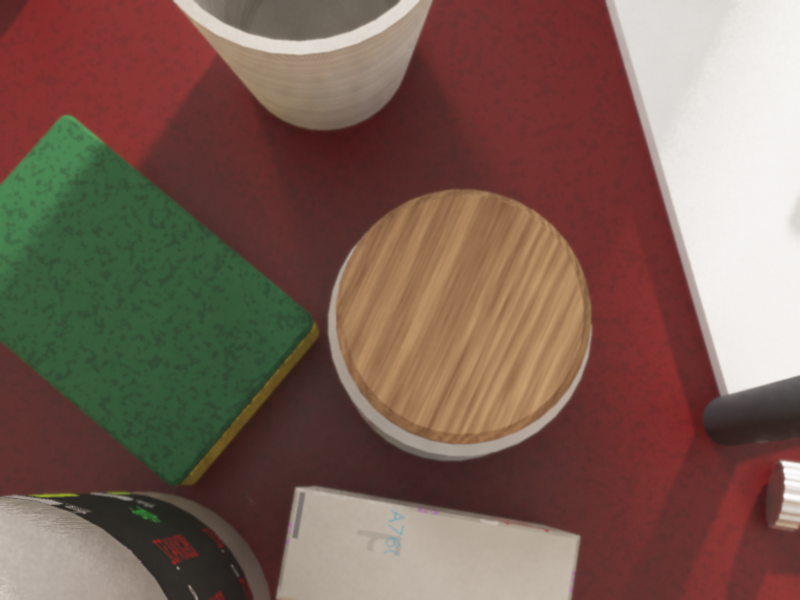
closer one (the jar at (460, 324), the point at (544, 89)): The jar at (460, 324).
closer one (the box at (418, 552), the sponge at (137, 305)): The box.
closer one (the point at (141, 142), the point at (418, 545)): The point at (418, 545).
